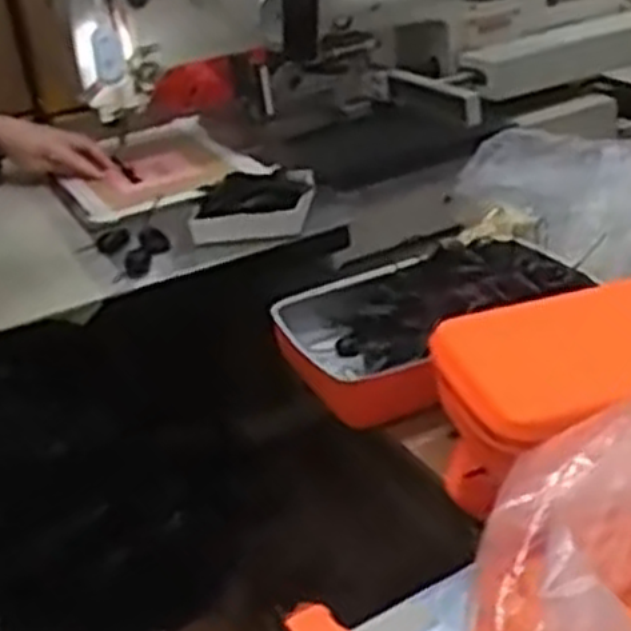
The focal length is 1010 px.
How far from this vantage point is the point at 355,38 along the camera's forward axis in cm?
137.3

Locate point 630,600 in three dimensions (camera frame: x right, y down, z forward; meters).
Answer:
(0.124, 0.112, 0.403)

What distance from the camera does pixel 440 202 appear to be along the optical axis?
1196 millimetres

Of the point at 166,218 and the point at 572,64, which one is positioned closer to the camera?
the point at 166,218

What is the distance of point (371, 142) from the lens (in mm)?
1367

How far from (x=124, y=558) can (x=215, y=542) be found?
0.450 feet

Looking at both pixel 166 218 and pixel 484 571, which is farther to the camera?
pixel 166 218

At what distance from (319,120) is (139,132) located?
244 mm

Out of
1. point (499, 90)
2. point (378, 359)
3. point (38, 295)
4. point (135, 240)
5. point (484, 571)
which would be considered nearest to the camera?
point (484, 571)

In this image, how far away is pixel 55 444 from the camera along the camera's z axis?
125.1 cm

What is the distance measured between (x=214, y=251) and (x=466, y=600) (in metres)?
0.659

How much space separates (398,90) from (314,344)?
0.540m

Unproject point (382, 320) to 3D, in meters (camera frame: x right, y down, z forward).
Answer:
(0.061, 0.005, 0.927)

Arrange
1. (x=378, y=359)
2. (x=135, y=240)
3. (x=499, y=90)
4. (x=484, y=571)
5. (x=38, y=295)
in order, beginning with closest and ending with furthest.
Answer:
(x=484, y=571), (x=378, y=359), (x=38, y=295), (x=135, y=240), (x=499, y=90)

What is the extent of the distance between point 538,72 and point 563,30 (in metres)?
0.131

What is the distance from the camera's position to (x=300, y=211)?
1.071m

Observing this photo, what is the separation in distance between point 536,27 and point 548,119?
13.9cm

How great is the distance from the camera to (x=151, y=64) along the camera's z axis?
46.09 inches

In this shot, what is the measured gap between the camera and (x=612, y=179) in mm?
991

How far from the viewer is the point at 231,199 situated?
1078 mm

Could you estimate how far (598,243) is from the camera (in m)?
0.909

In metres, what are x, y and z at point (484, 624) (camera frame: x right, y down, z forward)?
(0.073, 0.132, 0.440)

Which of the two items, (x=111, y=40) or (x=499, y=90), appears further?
(x=499, y=90)
